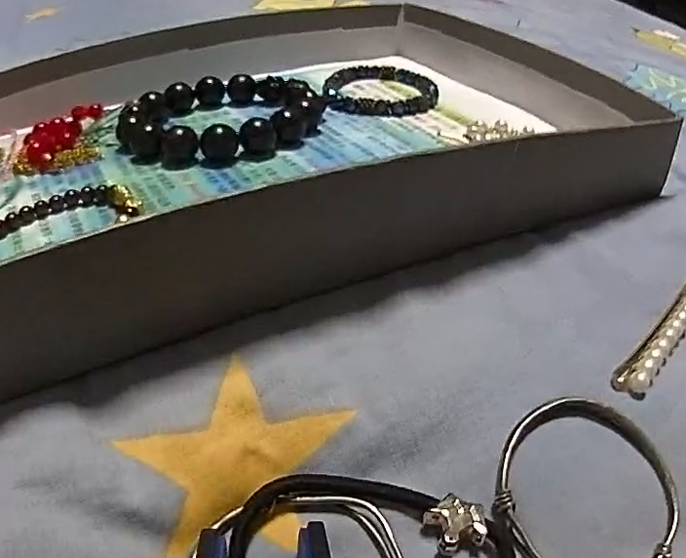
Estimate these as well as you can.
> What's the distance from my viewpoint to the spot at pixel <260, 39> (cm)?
~30.4 cm.
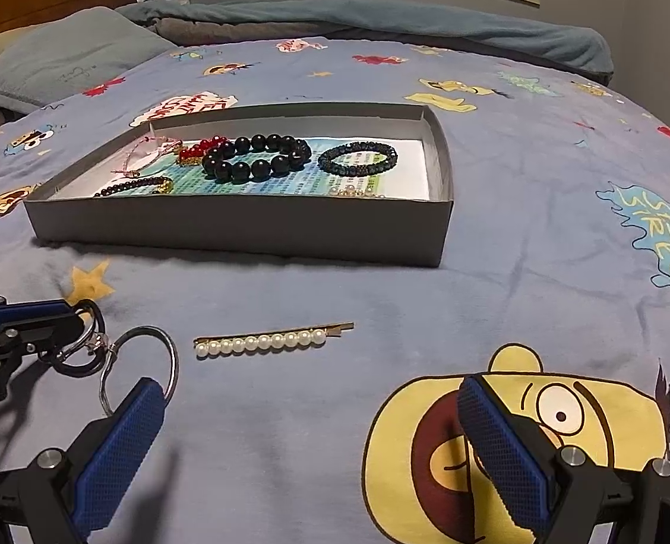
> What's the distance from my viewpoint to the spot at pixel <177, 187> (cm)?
~26.2 cm.
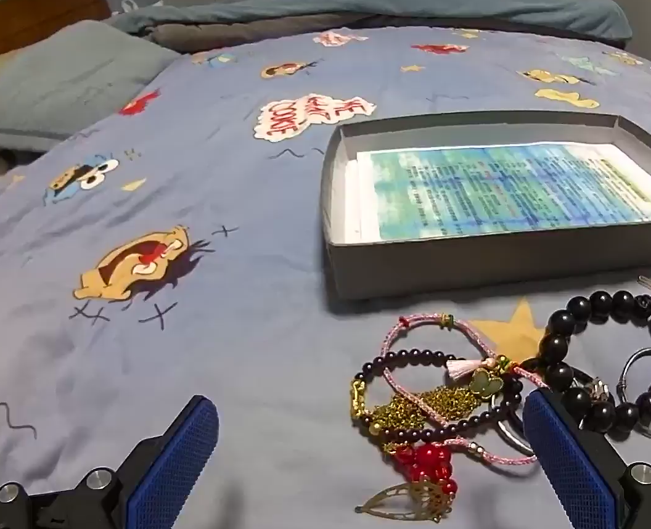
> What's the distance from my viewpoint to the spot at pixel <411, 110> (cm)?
~42.5 cm.
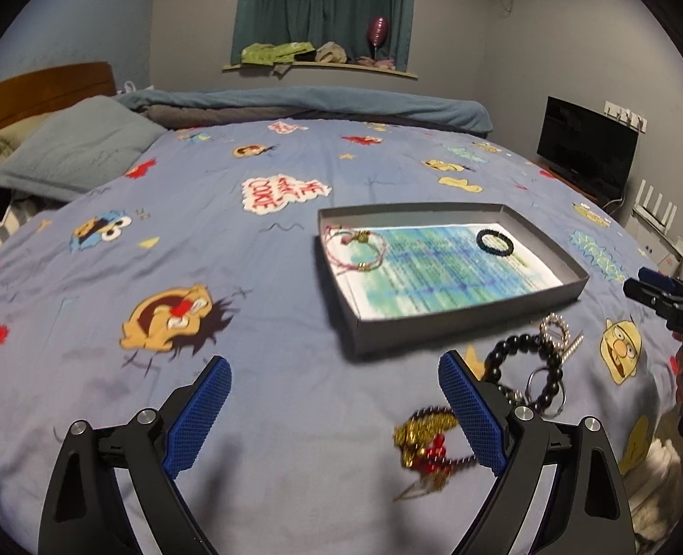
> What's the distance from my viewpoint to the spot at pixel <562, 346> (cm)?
~20.5 cm.
